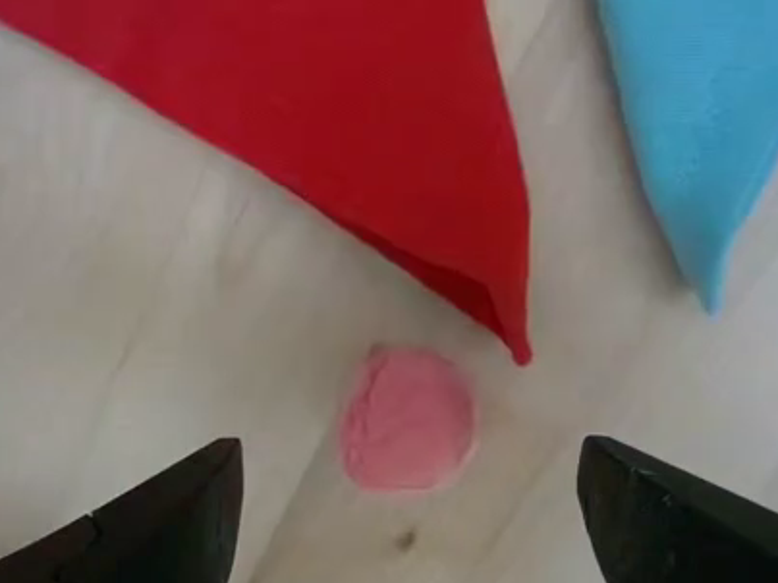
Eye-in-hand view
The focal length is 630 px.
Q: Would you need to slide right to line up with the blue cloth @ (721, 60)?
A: Yes.
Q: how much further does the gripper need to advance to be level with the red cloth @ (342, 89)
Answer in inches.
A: 1.2 inches.
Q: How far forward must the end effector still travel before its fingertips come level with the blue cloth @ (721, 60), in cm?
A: 3.3 centimetres.
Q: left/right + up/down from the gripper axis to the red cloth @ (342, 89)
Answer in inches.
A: Left 0.4 inches, up 2.4 inches.
